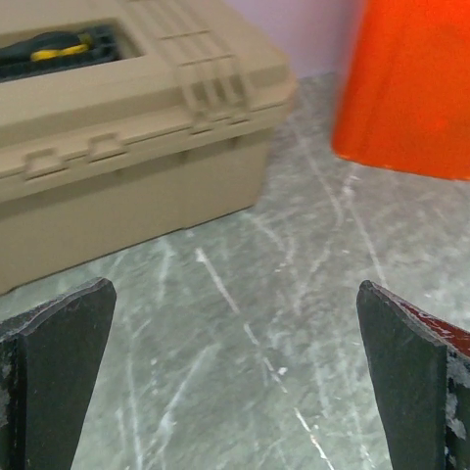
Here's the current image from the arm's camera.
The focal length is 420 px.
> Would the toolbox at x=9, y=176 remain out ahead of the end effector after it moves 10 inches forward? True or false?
False
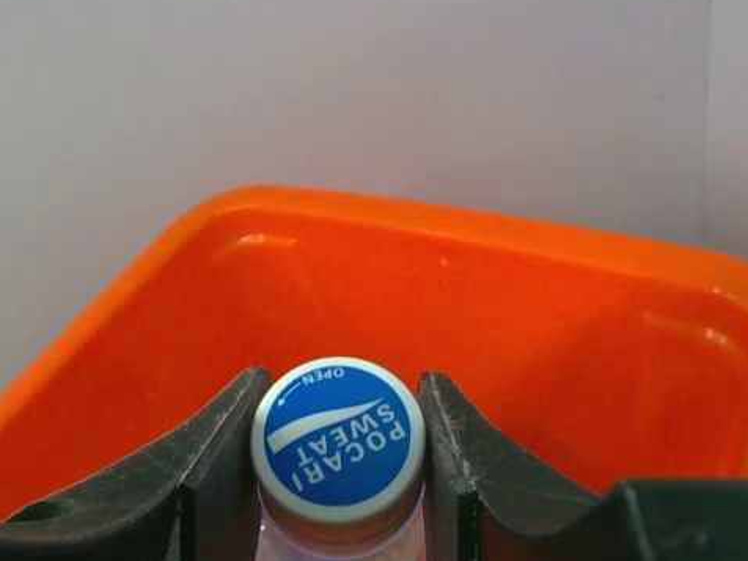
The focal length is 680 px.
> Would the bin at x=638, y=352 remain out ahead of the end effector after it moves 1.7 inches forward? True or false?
True
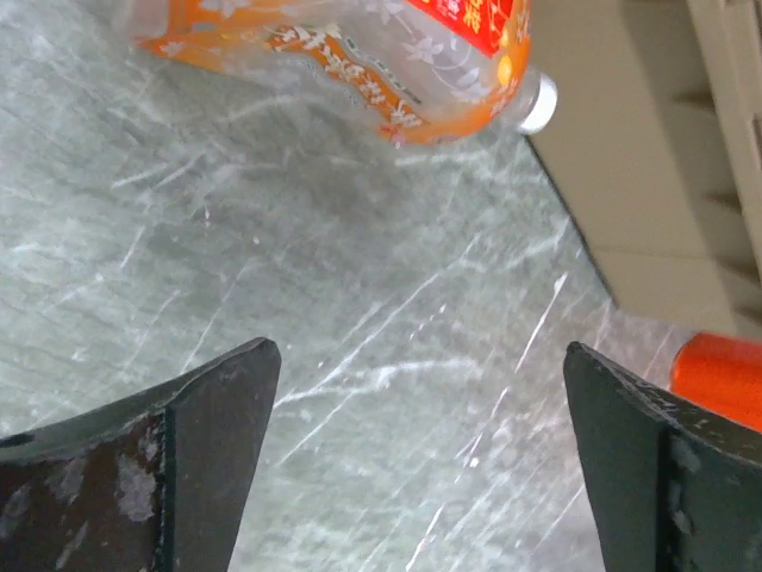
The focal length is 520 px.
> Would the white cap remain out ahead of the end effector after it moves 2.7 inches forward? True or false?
True
